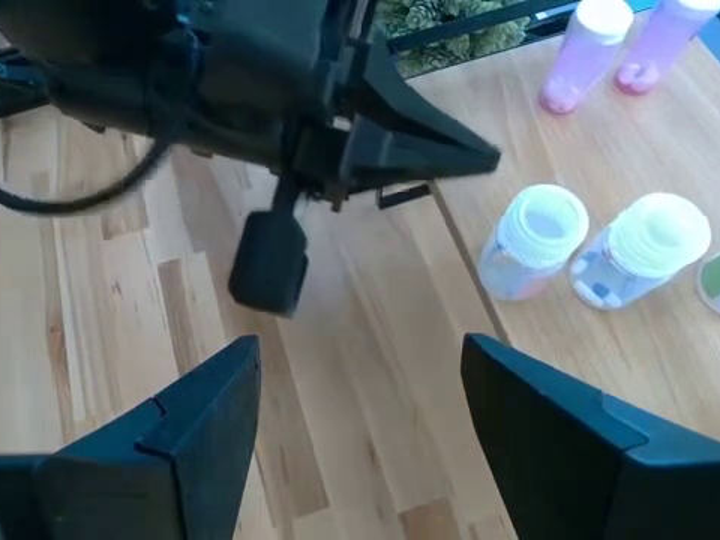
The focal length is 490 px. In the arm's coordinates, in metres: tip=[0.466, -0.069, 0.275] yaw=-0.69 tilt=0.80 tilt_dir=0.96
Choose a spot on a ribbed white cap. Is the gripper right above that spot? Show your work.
Ribbed white cap: pixel (659, 240)
Spot straight below the gripper: (367, 454)
Gap right in the image ≈ 0.127 m
Gap up in the image ≈ 0.070 m
Image right, in the arm's axes = (cos(yaw), sin(yaw)) = (cos(-0.69), sin(-0.69)) = (0.771, -0.637)
Image up, in the arm's axes = (-sin(yaw), cos(yaw)) = (0.637, 0.771)
Move = gap right × image right + gap up × image up = 0.127 × (0.771, -0.637) + 0.070 × (0.637, 0.771) = (0.143, -0.027) m
New position = tip + move = (0.466, -0.069) + (0.143, -0.027) = (0.609, -0.096) m
Length of the move = √(0.143² + (-0.027)²) = 0.146 m
Lined up (within 0.02 m)? 0.146 ≥ 0.02, so no
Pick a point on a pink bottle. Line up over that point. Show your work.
Pink bottle: pixel (602, 27)
Spot straight below the gripper: (367, 454)
Gap right in the image ≈ 0.119 m
Gap up in the image ≈ 0.176 m
Image right, in the arm's axes = (cos(yaw), sin(yaw)) = (cos(-0.69), sin(-0.69)) = (0.771, -0.637)
Image up, in the arm's axes = (-sin(yaw), cos(yaw)) = (0.637, 0.771)
Move = gap right × image right + gap up × image up = 0.119 × (0.771, -0.637) + 0.176 × (0.637, 0.771) = (0.204, 0.060) m
New position = tip + move = (0.466, -0.069) + (0.204, 0.060) = (0.670, -0.009) m
Length of the move = √(0.204² + 0.060²) = 0.213 m
Lined up already (within 0.02 m)? 0.213 ≥ 0.02, so no
